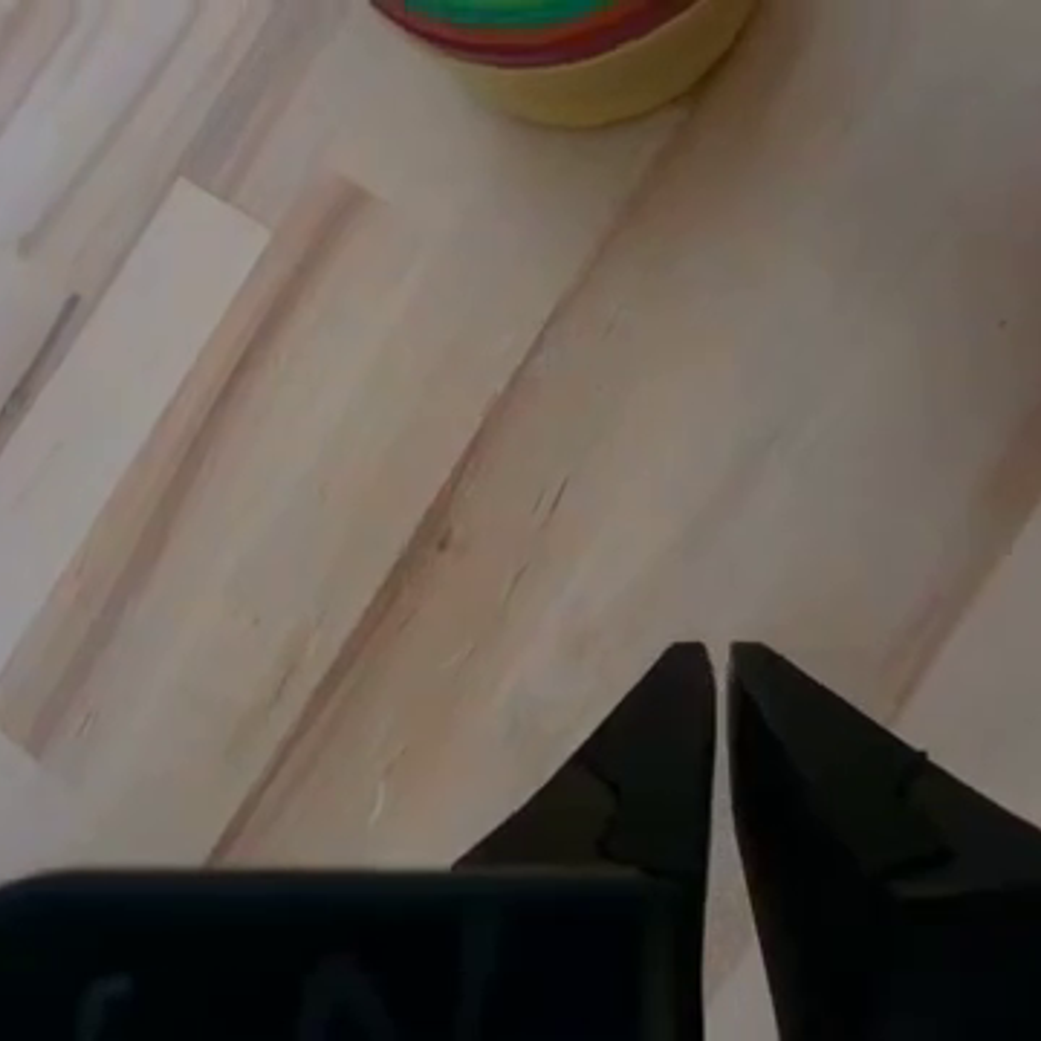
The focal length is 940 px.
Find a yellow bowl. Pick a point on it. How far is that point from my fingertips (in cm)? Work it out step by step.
Where the fingertips would meet: pixel (730, 694), depth ≈ 11.0 cm
Yellow bowl: pixel (594, 91), depth ≈ 25.2 cm
Ahead = object depth - fingertip depth = 25.2 - 11.0 = 14.2 cm
Right of the fingertips ≈ -2.3 cm
Down from the fingertips ≈ -13.8 cm
Total distance = √(ahead² + right² + down²) = √(14.2² + (-2.3)² + (-13.8)²) = 19.9 cm
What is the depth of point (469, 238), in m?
0.279
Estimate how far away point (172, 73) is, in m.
0.306
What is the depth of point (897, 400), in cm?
25.2
